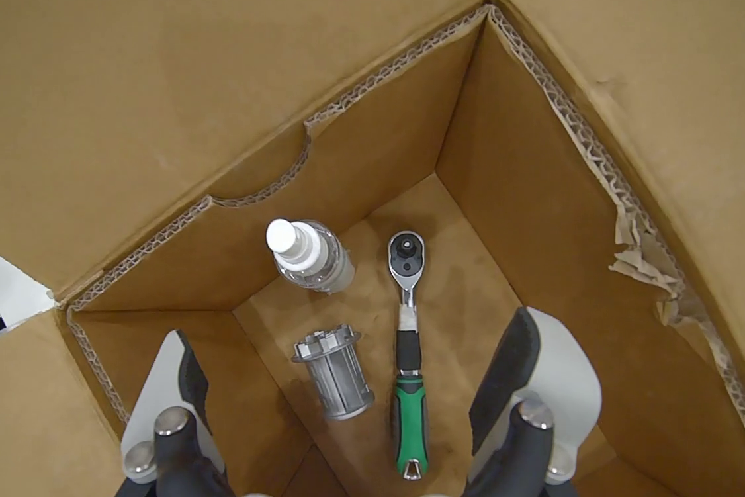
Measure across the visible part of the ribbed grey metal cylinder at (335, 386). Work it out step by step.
Actual size ≈ 6.7 cm
Edges: (322, 331), (344, 419)
Size in pixels = √((344 − 322)² + (419 − 331)²) = 91 px
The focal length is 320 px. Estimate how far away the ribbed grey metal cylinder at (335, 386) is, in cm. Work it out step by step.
Depth = focal length × actual size ÷ size in pixels = 320 × 6.7 ÷ 91 = 23.6 cm
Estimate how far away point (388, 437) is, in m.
0.280
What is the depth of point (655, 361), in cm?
15.1
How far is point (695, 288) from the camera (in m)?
0.113
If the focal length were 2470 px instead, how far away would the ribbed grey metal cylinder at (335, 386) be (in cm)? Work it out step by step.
Depth = focal length × actual size ÷ size in pixels = 2470 × 6.7 ÷ 91 = 181.9 cm
